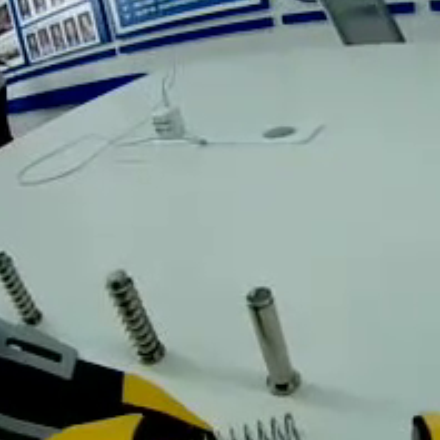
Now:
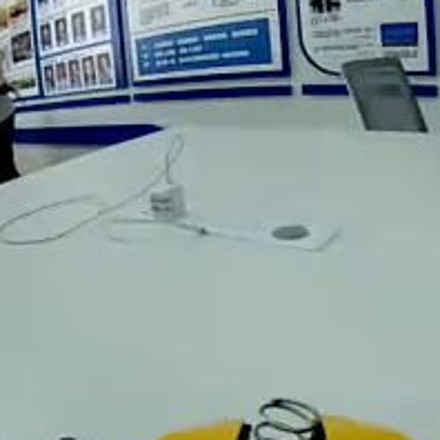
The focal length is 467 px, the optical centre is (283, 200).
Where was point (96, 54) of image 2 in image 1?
[76, 14]
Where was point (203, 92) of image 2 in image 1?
[186, 34]
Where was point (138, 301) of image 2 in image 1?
[156, 200]
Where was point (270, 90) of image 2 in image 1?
[251, 24]
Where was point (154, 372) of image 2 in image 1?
[177, 244]
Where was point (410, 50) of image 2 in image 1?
out of view
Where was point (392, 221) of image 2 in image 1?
[369, 113]
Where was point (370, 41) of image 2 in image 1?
out of view
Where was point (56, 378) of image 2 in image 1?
[95, 265]
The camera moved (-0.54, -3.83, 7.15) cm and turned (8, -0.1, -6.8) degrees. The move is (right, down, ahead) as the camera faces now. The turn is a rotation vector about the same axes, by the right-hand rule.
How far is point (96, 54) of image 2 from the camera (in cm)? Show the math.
Match in image 1: (76, 14)
Lens distortion: too large to triangulate
Depth ~ 305.4 cm
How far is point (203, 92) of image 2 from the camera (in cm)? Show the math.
Match in image 1: (186, 34)
Lens distortion: too large to triangulate
Depth ~ 270.0 cm
